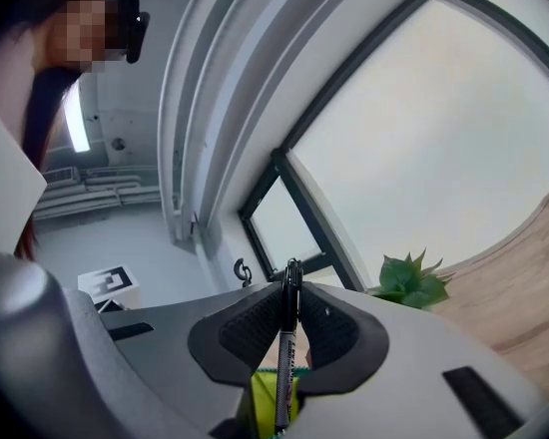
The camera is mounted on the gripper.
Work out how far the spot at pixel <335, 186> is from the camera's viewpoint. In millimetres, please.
878 millimetres
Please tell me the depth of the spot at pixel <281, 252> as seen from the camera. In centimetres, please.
140.0 centimetres
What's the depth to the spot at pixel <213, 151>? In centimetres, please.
113.6 centimetres
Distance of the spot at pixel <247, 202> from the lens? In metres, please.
1.644 metres
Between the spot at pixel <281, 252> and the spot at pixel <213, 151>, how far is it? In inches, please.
42.4 inches
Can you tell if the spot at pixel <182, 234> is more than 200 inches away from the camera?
no
